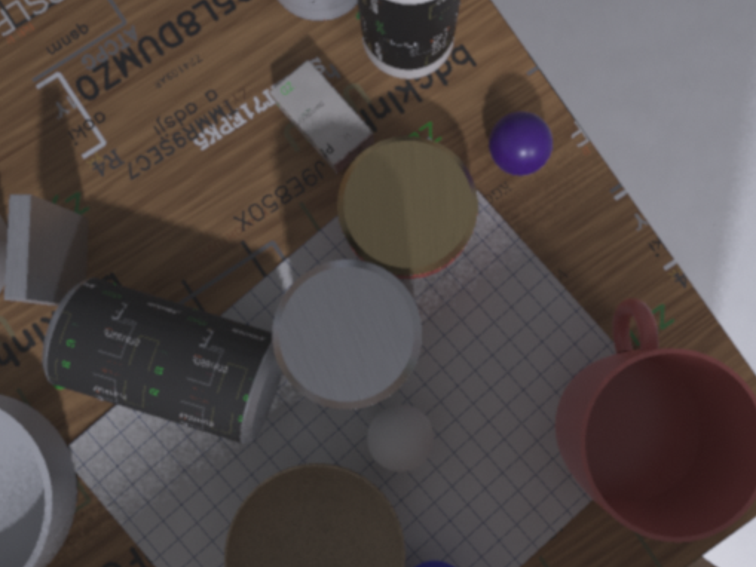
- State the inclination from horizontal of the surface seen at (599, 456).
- 0°
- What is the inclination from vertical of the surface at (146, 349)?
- 81°
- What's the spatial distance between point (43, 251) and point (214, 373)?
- 12.0 cm
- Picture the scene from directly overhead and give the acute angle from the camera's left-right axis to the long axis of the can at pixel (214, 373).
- 17°
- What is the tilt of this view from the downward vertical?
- 5°
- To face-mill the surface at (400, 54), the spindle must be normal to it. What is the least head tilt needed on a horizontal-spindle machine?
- 0°
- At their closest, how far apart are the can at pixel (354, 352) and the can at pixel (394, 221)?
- 0.5 cm
